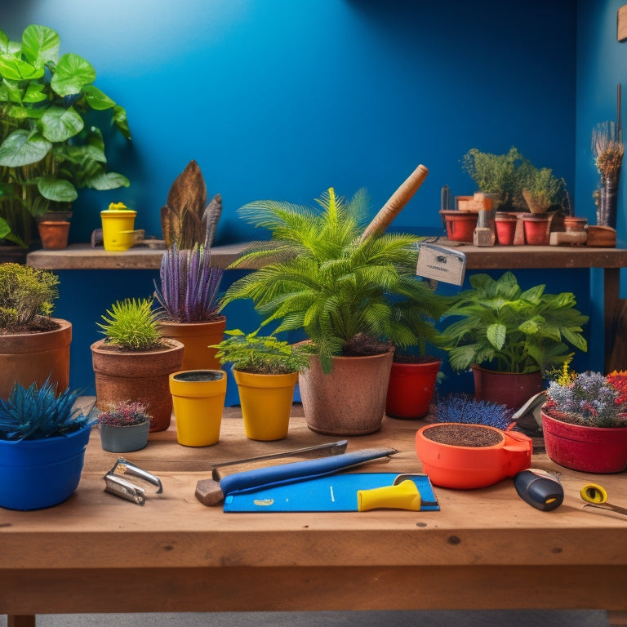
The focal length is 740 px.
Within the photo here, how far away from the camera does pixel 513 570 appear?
3.59 feet

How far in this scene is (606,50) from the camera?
103 inches

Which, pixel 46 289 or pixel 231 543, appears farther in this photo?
pixel 46 289

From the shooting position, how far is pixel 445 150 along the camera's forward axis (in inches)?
117

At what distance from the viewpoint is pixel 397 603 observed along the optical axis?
3.56 feet

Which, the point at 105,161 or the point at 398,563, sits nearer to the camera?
the point at 398,563

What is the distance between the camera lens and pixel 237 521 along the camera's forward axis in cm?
106

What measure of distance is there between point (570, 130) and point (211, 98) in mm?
1450

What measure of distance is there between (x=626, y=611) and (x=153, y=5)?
2734 mm

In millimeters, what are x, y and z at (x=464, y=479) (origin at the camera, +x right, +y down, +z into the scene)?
(239, 263, 1172)

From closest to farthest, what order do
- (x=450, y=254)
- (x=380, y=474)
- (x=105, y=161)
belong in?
1. (x=380, y=474)
2. (x=450, y=254)
3. (x=105, y=161)

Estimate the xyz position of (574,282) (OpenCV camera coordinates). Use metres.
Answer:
(1.06, -0.12, 3.01)

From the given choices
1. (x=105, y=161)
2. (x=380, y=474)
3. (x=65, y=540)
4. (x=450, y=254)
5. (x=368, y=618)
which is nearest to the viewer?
(x=65, y=540)

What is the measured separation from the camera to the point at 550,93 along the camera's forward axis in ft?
9.65

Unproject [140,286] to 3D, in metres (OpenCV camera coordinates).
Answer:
(-0.73, -0.11, 3.12)

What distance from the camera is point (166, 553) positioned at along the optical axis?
1032 millimetres

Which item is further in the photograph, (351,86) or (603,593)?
(351,86)

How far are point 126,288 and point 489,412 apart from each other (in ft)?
6.78

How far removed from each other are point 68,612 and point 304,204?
217 centimetres

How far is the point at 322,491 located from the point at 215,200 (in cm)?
183

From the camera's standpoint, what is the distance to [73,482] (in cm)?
113

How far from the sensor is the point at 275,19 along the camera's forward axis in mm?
2955

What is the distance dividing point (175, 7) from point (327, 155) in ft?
2.76
